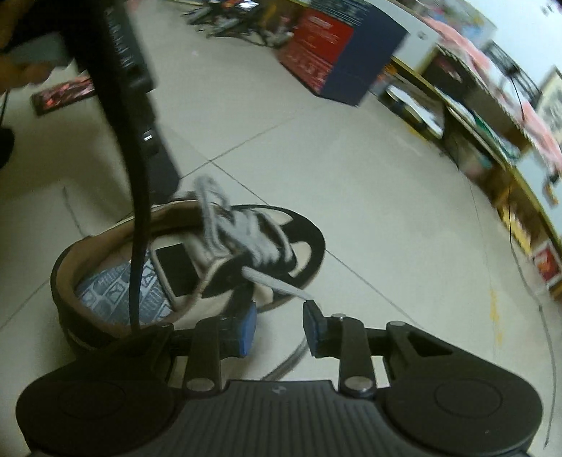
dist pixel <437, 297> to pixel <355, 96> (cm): 61.2
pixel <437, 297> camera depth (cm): 37.4
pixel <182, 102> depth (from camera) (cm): 39.5
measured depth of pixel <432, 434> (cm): 3.3
